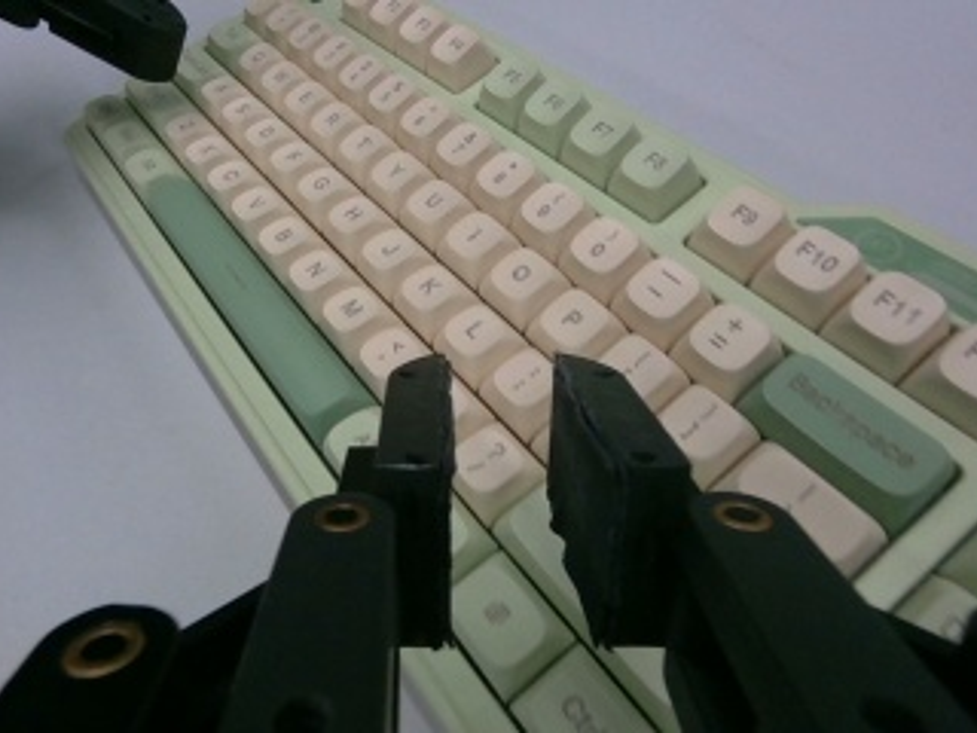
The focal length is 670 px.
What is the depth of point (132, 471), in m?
0.19
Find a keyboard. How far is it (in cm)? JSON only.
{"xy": [386, 196], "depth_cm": 19.7}
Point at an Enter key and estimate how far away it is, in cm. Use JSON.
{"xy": [877, 456], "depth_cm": 12.3}
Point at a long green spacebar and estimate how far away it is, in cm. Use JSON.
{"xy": [319, 389], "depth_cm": 16.4}
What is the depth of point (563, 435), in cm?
9.6
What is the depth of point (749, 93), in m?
0.23
